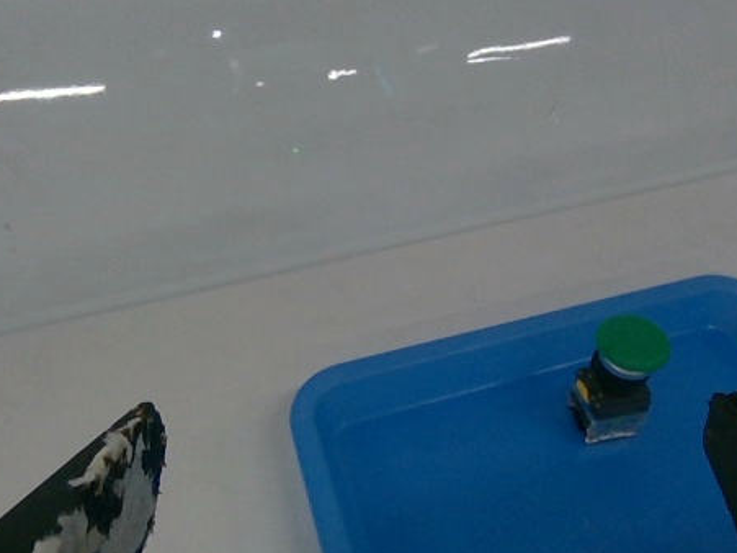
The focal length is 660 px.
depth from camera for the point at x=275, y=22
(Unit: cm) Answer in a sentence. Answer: From the lens, the point at x=275, y=22 is about 45.6 cm away.
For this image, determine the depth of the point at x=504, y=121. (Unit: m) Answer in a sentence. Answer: The camera sees the point at x=504, y=121 at a depth of 0.532 m.
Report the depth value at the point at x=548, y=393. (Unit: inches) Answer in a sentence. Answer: In camera coordinates, the point at x=548, y=393 has a depth of 16.0 in.
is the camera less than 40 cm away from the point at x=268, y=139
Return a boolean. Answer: False
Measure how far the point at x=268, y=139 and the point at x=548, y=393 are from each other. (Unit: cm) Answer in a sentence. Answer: Taking depth into account, the point at x=268, y=139 and the point at x=548, y=393 are 26.2 cm apart.
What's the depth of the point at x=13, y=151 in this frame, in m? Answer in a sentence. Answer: The distance from the camera to the point at x=13, y=151 is 0.435 m.
